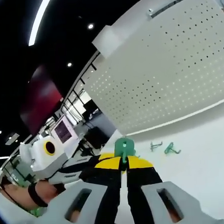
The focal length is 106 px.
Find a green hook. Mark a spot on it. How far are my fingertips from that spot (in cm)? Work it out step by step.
Where the fingertips would meet: at (132, 150), depth ≈ 12.8 cm
Green hook: at (124, 147), depth ≈ 12.8 cm
Forward = object depth - fingertip depth = 12.8 - 12.8 = 0.0 cm
Right of the fingertips ≈ -1.1 cm
Down from the fingertips ≈ -0.5 cm
Straight-line distance = sqrt(forward^2 + right^2 + down^2) = sqrt(0.0^2 + (-1.1)^2 + (-0.5)^2) = 1.2 cm
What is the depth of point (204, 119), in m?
0.288
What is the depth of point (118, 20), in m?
2.223
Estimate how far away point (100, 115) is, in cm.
246.5
